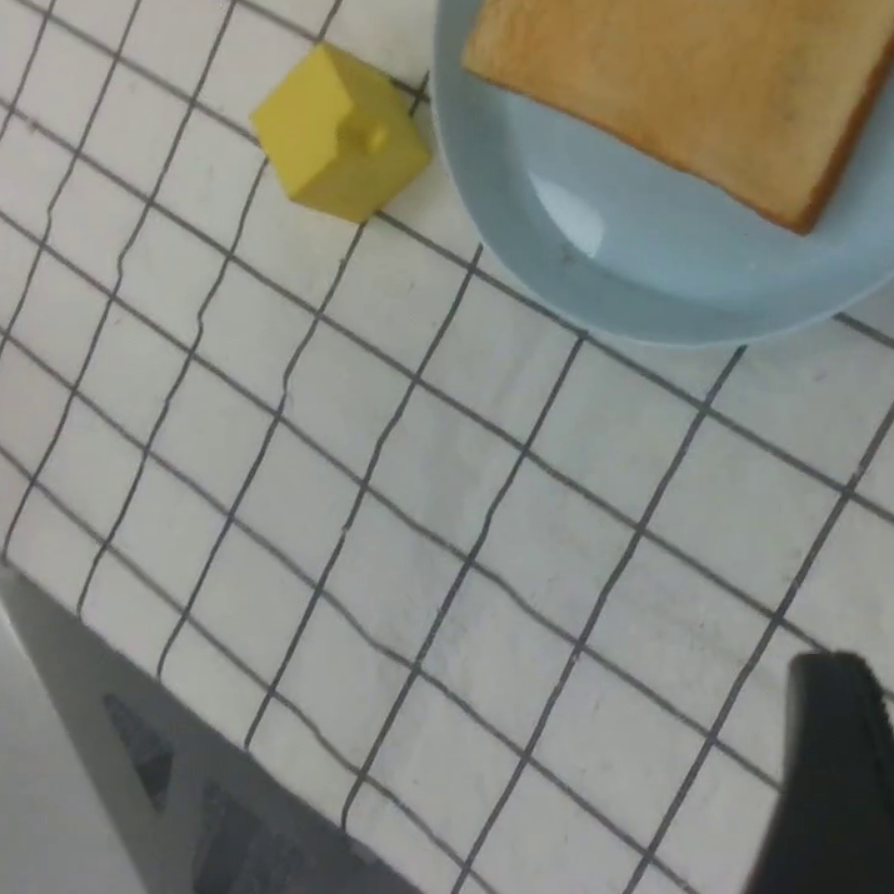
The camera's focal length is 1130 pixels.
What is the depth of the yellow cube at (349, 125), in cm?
38.2
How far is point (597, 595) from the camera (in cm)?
34.0
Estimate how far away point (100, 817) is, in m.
0.477
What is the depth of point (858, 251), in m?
0.308
